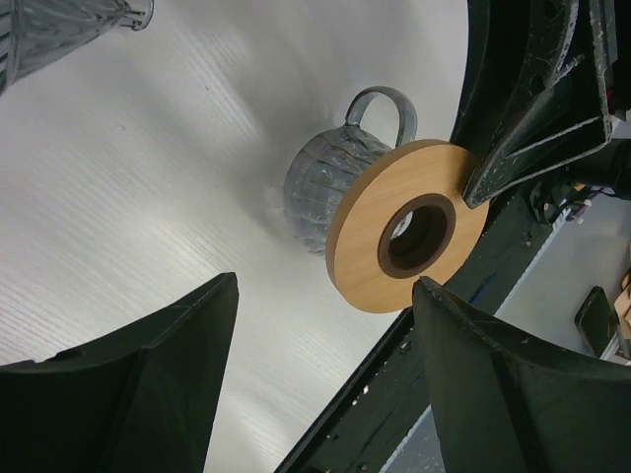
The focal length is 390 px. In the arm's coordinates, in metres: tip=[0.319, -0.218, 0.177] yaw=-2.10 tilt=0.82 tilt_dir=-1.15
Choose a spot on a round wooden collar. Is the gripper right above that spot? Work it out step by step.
Round wooden collar: at (408, 189)
Spot straight below the gripper: (210, 221)
Error right in the picture ≈ 0.084 m
Error up in the picture ≈ 0.028 m
Picture right, in the arm's axes = (cos(yaw), sin(yaw)) = (cos(-2.10), sin(-2.10)) = (-0.505, -0.863)
Picture up, in the arm's axes = (-sin(yaw), cos(yaw)) = (0.863, -0.505)
Move = error right × picture right + error up × picture up = 0.084 × (-0.505, -0.863) + 0.028 × (0.863, -0.505) = (-0.018, -0.087) m
Target = tip + move = (0.319, -0.218) + (-0.018, -0.087) = (0.301, -0.305) m
Distance to move = √((-0.018)² + (-0.087)²) = 0.089 m
Lined up (within 0.02 m)? 0.089 ≥ 0.02, so no
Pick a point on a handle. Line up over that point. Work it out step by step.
Handle: at (351, 118)
Spot straight below the gripper: (210, 221)
Error right in the picture ≈ 0.110 m
Error up in the picture ≈ 0.074 m
Picture right, in the arm's axes = (cos(yaw), sin(yaw)) = (cos(-2.10), sin(-2.10)) = (-0.505, -0.863)
Picture up, in the arm's axes = (-sin(yaw), cos(yaw)) = (0.863, -0.505)
Move = error right × picture right + error up × picture up = 0.110 × (-0.505, -0.863) + 0.074 × (0.863, -0.505) = (0.008, -0.132) m
Target = tip + move = (0.319, -0.218) + (0.008, -0.132) = (0.327, -0.350) m
Distance to move = √(0.008² + (-0.132)²) = 0.132 m
Lined up already (within 0.02 m)? 0.132 ≥ 0.02, so no
